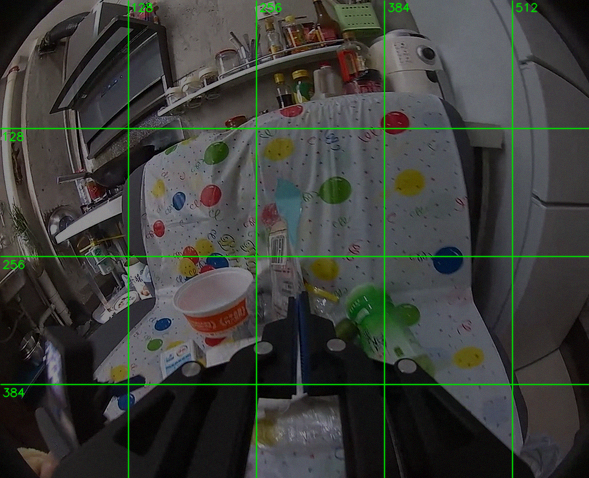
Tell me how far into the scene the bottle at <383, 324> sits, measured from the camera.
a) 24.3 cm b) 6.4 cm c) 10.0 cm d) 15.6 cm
a
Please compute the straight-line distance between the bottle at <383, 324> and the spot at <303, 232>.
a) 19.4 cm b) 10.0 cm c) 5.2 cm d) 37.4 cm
a
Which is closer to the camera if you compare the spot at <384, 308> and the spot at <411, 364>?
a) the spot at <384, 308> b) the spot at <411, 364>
b
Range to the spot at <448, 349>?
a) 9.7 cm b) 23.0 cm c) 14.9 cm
b
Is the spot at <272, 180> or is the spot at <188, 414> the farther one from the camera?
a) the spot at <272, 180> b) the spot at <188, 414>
a
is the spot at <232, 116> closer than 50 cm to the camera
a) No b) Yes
a
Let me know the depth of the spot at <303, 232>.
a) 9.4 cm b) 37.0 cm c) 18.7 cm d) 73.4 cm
b
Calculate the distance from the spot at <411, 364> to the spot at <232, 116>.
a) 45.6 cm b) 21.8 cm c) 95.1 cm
c
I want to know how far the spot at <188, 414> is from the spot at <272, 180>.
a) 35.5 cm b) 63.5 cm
a
